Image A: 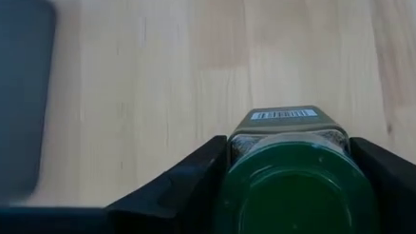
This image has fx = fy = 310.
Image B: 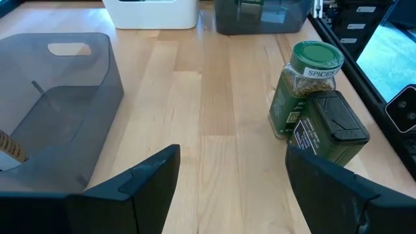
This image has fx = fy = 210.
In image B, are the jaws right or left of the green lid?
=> left
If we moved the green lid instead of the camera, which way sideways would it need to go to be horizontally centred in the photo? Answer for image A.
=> left
